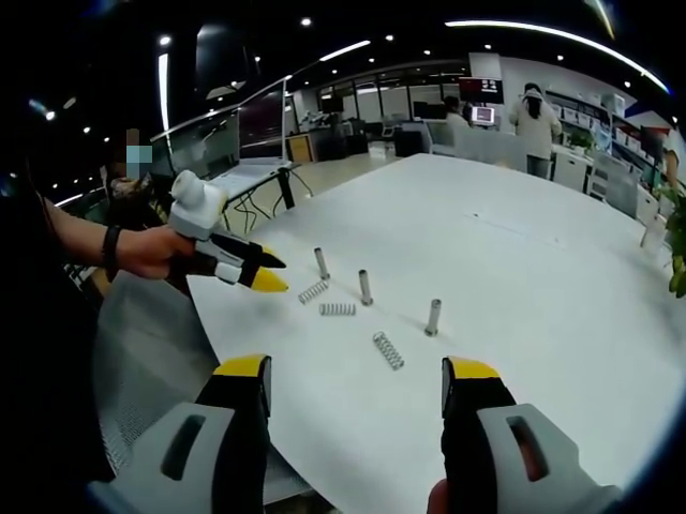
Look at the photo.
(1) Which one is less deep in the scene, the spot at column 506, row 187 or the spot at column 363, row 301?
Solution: spot at column 363, row 301
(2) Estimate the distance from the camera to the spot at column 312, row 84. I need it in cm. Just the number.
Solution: 462.3
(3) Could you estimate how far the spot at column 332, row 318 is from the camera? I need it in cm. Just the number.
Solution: 31.4
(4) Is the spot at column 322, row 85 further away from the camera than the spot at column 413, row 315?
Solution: yes
